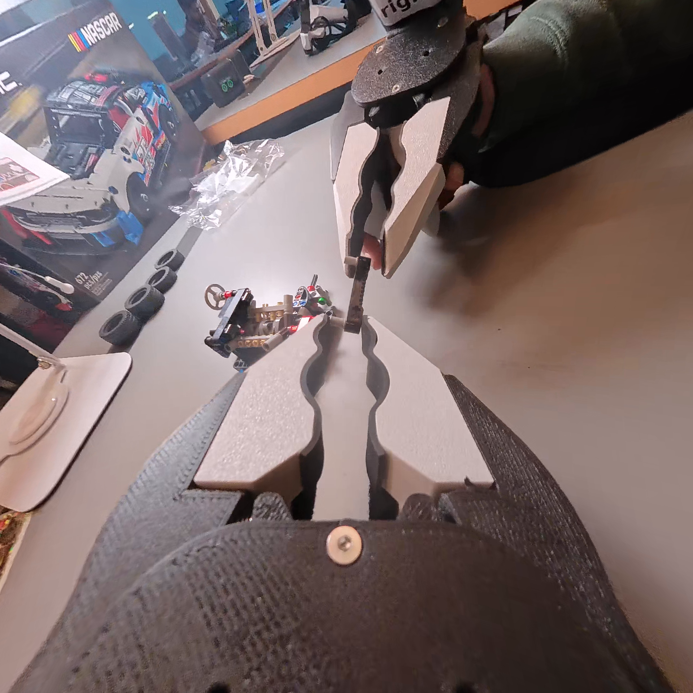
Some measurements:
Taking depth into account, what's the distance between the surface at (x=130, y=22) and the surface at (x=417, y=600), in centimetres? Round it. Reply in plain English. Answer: Measured in 3D, the distance from the surface at (x=130, y=22) to the surface at (x=417, y=600) is 500 cm.
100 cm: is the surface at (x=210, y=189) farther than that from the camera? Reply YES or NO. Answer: NO
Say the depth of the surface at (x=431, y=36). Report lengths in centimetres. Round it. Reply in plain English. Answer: The estimated depth of the surface at (x=431, y=36) from the camera is 17 cm.
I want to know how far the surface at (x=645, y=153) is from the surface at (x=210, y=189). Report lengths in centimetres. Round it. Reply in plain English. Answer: Straight-line distance, the surface at (x=645, y=153) to the surface at (x=210, y=189): 59 cm.
